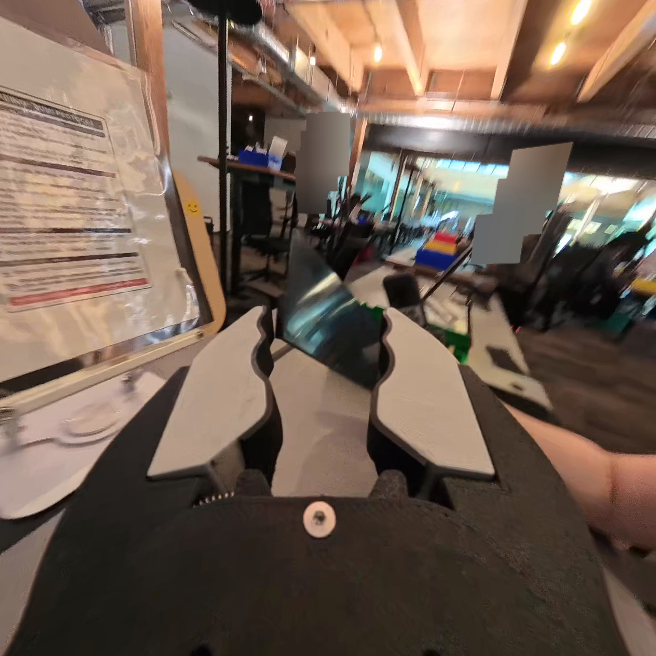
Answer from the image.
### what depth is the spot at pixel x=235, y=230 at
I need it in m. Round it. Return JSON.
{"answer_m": 2.5}

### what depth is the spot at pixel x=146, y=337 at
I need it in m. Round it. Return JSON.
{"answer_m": 0.3}

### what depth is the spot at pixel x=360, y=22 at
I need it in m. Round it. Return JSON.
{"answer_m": 4.0}

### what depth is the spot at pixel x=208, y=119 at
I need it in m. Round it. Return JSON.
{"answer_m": 4.8}

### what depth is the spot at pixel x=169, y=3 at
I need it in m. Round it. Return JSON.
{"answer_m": 2.6}

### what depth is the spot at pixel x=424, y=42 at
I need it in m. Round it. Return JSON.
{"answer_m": 4.2}

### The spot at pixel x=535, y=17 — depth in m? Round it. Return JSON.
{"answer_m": 3.3}

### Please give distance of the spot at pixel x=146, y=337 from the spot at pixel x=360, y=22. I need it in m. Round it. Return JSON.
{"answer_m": 5.8}

